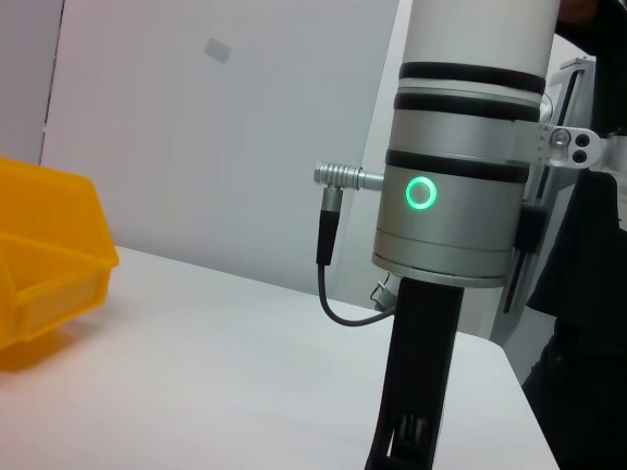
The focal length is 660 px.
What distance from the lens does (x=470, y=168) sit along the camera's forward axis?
22.0 centimetres

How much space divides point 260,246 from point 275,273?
0.131 ft

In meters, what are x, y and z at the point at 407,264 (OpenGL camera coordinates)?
(0.033, -0.010, -0.229)

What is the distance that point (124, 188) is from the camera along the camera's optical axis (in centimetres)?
84.5

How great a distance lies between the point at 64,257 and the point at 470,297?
1.96m

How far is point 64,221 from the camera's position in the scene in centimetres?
53.0

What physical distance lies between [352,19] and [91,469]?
1.985 feet

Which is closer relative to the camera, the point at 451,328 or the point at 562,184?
the point at 451,328

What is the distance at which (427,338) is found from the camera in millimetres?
234

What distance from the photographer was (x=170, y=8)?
0.81 meters

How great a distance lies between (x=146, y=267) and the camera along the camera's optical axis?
0.77 meters

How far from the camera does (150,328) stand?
1.898ft

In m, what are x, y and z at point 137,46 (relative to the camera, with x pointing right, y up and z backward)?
(-0.215, 0.231, -0.817)

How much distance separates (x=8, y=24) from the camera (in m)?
0.72

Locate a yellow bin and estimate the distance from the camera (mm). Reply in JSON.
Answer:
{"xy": [22, 267], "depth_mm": 537}

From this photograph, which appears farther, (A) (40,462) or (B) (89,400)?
(B) (89,400)

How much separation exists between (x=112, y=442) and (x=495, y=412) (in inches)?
12.71

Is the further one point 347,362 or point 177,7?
point 177,7
